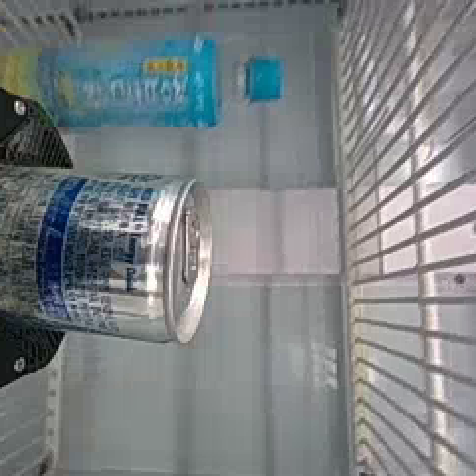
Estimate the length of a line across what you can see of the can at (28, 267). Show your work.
Physical size ≈ 4.9 cm
Opposite edges: (25, 323), (35, 166)
Size in pixels = √((35 − 25)² + (323 − 166)²) = 157 px
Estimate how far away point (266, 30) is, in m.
0.453
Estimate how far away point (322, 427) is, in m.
0.393
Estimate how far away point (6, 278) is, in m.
0.125
